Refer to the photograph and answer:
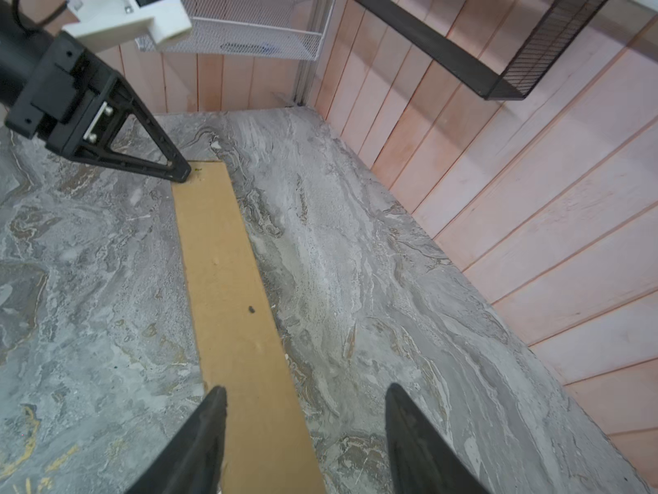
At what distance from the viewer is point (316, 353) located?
35.4cm

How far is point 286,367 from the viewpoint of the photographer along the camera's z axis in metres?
0.181

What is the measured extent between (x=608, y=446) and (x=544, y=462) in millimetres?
129

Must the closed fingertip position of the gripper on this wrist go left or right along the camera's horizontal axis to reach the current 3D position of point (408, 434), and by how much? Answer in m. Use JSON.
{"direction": "right", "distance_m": 0.031}

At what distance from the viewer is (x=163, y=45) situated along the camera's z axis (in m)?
0.206

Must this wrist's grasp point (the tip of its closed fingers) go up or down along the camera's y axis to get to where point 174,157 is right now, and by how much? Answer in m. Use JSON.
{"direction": "up", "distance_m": 0.118}

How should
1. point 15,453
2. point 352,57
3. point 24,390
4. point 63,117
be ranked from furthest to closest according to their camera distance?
point 352,57, point 24,390, point 15,453, point 63,117

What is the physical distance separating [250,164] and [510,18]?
443 millimetres

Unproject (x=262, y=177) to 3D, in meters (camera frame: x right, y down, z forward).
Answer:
(-0.126, -0.120, 0.501)

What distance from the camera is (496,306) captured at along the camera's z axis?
0.519 meters

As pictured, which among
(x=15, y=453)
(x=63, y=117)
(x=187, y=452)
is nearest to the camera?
(x=187, y=452)

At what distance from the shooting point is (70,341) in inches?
10.48

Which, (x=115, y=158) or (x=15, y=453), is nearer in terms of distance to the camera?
(x=115, y=158)

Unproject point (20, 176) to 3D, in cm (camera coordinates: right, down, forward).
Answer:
(-42.3, -9.0, 34.0)

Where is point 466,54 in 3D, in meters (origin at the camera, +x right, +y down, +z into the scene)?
(0.186, -0.247, 0.394)

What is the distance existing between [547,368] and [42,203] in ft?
2.557

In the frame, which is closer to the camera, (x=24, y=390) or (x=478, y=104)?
(x=24, y=390)

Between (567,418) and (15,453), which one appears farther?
(567,418)

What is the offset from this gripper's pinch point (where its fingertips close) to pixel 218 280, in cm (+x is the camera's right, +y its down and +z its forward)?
(-7.1, -2.6, 10.0)

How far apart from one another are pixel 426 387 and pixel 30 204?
0.565 m

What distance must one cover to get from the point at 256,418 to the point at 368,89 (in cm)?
61.4

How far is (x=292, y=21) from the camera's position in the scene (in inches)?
22.79

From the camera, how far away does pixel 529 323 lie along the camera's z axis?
1.602 feet

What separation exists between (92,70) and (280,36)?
43.2 cm

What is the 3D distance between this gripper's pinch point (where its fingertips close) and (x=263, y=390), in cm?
8.7

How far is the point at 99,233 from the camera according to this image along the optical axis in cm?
33.7

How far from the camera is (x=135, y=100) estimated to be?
18.5cm
